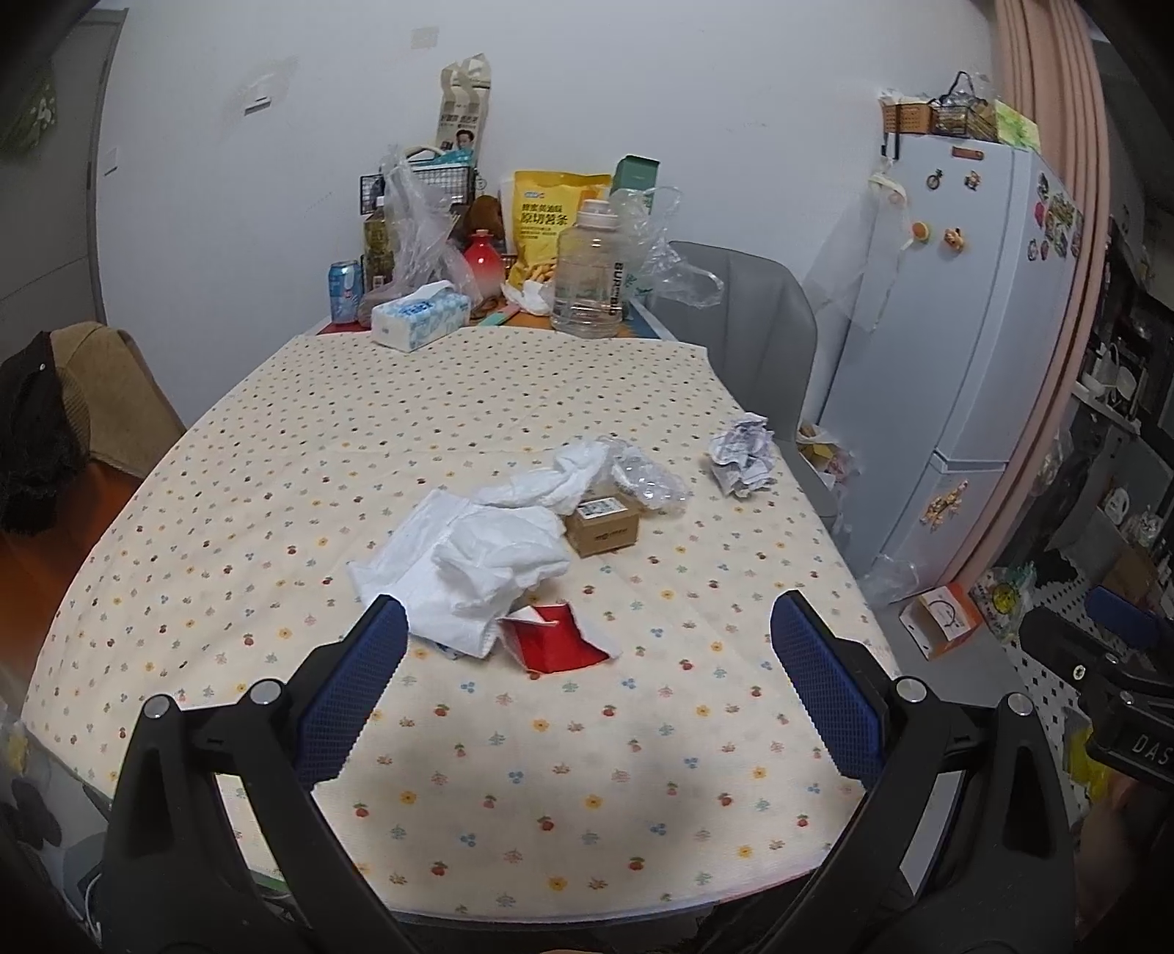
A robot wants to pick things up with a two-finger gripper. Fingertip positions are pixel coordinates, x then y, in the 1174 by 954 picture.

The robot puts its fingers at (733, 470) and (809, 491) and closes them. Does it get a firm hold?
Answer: No

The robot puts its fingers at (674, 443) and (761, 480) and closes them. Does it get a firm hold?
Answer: No

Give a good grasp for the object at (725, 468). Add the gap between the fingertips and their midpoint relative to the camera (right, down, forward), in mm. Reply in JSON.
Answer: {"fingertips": [[707, 458], [779, 454]], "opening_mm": 83, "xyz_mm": [145, -14, 394]}

